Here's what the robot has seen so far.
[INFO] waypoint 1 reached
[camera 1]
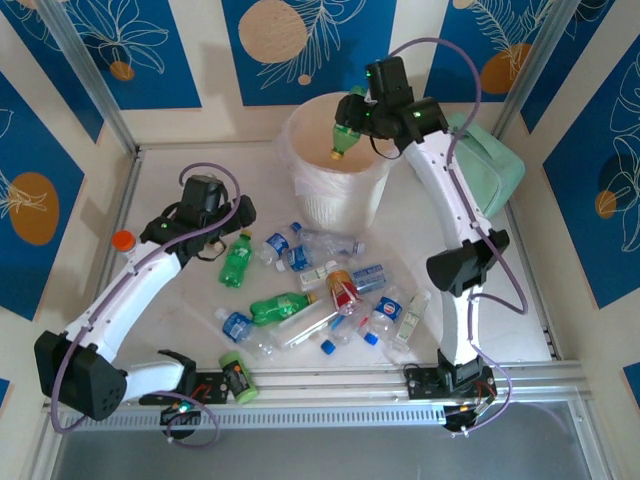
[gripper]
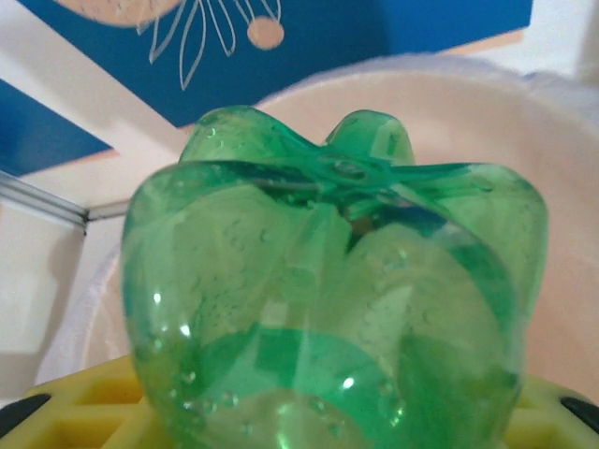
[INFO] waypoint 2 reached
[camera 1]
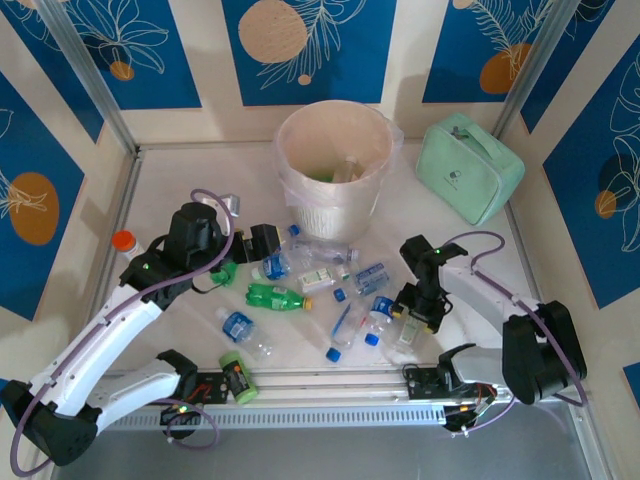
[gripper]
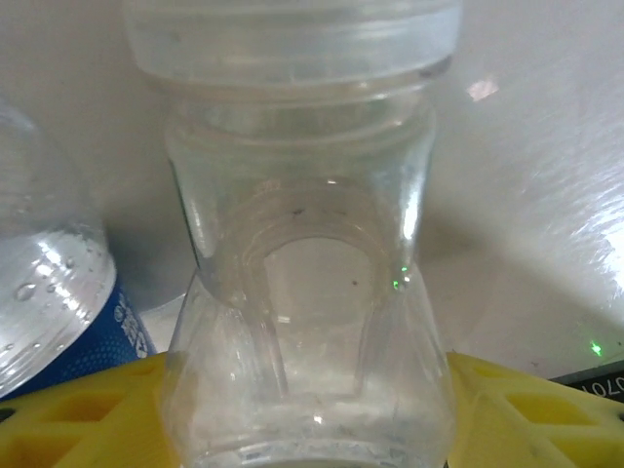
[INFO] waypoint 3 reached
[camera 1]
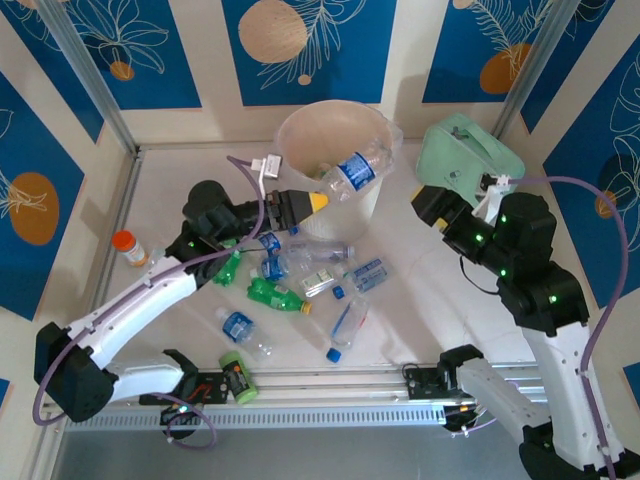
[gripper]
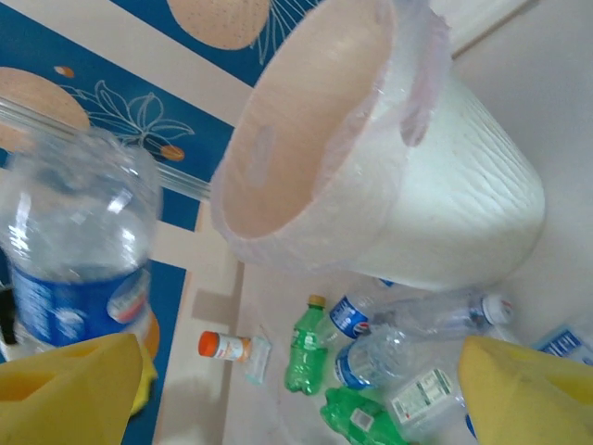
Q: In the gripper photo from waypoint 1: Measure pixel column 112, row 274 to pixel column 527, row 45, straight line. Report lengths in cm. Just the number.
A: 41.0
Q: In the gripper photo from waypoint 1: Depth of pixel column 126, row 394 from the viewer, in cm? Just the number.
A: 7.1
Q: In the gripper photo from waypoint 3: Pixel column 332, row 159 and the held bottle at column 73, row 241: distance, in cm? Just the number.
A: 16.6
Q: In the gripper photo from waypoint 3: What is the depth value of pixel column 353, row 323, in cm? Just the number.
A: 53.3
